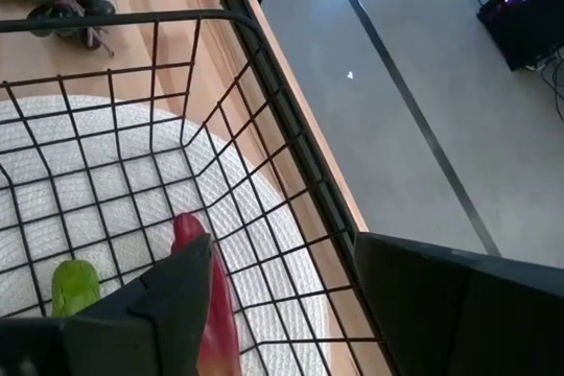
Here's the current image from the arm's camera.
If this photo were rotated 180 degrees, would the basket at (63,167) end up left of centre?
no
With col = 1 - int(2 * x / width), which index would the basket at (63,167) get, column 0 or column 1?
column 1
